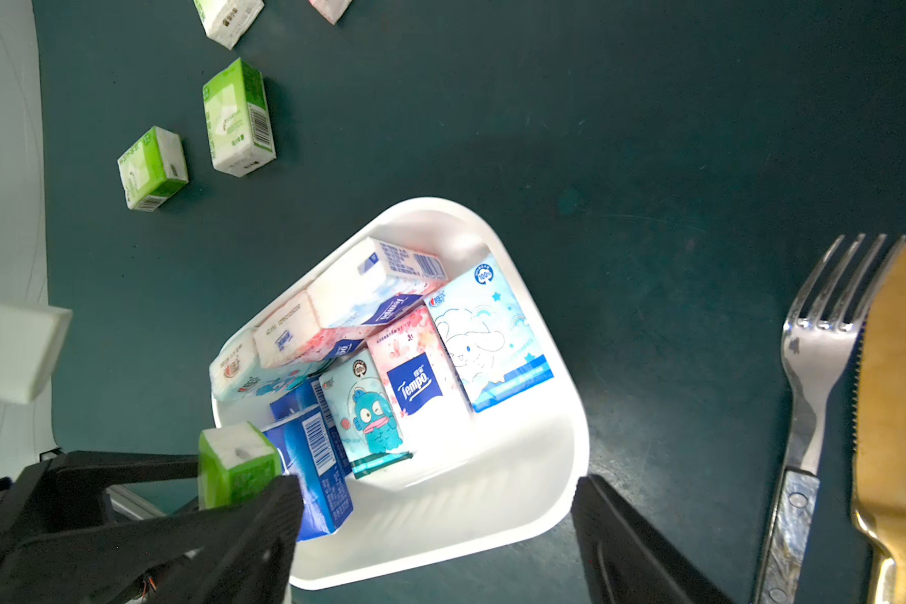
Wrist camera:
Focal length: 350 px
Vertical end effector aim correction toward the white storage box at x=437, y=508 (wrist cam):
down
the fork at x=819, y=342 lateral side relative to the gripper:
right
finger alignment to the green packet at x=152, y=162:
0.286 m to the left, 0.051 m up
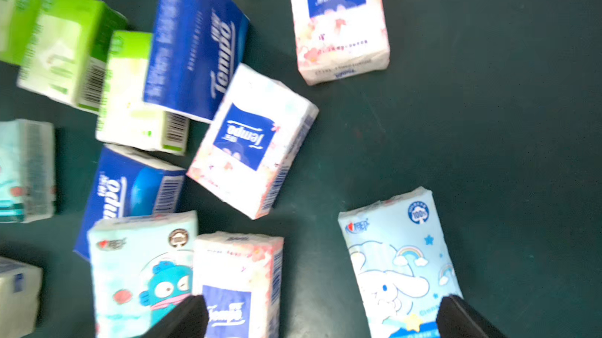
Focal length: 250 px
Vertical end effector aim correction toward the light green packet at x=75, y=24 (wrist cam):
up
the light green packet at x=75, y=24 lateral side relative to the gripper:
left
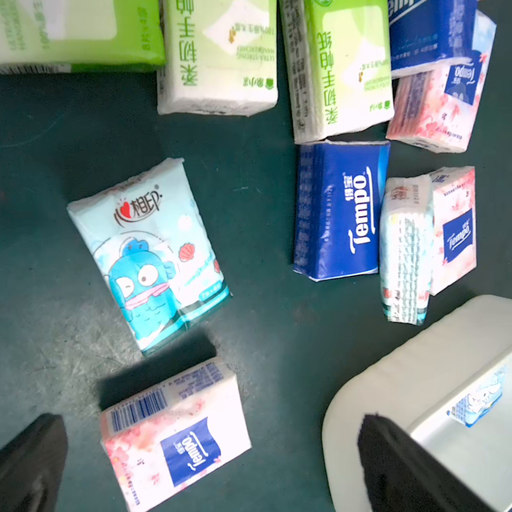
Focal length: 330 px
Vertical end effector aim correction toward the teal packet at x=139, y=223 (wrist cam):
up
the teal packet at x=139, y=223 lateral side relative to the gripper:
left
